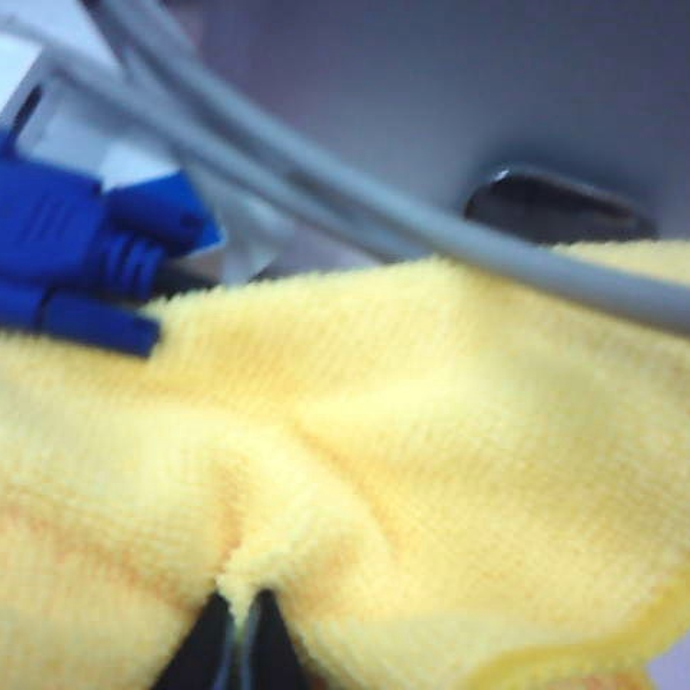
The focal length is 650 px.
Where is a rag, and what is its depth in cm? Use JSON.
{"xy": [410, 430], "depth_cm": 9.9}
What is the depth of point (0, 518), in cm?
9.4
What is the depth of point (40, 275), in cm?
10.1
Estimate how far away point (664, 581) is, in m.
0.09
